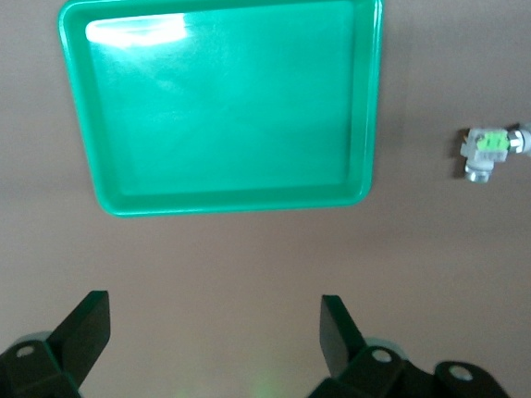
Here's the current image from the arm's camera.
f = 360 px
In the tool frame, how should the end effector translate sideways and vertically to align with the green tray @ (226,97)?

0.4 cm left, 13.5 cm up

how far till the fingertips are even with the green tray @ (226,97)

26.6 cm

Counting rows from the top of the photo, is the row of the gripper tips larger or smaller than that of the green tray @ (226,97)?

larger

